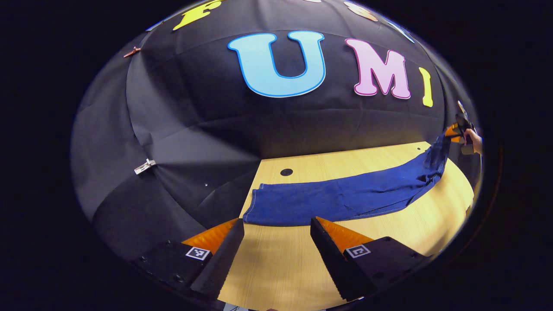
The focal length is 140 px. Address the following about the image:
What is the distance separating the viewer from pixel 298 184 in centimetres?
46.3

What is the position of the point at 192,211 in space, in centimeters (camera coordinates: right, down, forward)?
(-37.0, 27.1, 48.5)

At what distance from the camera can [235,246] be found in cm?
10.3

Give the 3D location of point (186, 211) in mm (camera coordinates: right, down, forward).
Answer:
(-387, 263, 468)

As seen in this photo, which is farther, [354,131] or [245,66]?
[354,131]

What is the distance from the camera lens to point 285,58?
325 millimetres

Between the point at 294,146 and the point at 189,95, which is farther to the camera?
the point at 294,146

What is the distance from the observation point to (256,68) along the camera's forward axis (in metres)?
0.35

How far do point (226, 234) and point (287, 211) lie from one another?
0.943 ft

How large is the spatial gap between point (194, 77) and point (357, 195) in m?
0.71

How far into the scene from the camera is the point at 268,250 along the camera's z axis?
0.860 feet

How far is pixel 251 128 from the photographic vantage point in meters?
0.53

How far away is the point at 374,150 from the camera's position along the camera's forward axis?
556mm

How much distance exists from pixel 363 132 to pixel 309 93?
31.8cm

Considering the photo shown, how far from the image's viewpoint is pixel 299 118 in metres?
0.50

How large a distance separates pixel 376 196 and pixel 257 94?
53.6cm

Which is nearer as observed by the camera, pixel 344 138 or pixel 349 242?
pixel 349 242

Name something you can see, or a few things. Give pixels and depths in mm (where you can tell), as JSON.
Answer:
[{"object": "pale wooden table", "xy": [402, 224]}, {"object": "jeans", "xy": [345, 196], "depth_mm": 356}]
